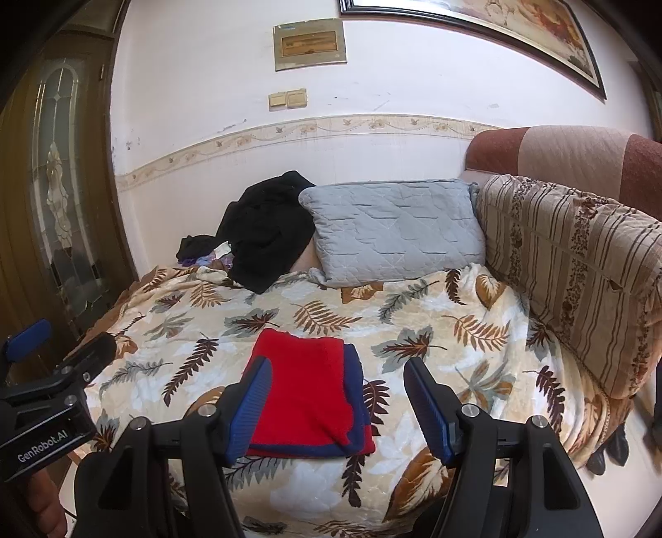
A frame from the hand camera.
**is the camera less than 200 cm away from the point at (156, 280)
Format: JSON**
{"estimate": true}

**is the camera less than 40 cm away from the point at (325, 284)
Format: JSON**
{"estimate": false}

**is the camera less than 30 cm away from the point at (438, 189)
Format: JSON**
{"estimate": false}

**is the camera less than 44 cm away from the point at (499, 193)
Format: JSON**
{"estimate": false}

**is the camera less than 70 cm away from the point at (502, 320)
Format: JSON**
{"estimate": true}

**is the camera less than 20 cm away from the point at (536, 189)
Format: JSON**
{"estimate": false}

